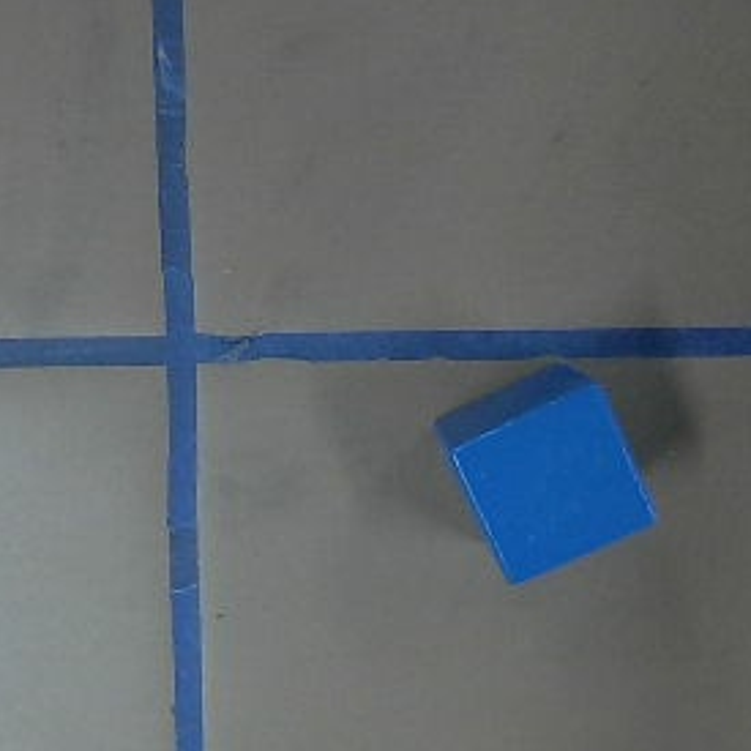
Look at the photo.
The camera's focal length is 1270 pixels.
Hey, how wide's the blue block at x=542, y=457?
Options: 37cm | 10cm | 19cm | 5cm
5cm
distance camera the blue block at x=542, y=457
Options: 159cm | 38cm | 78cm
38cm
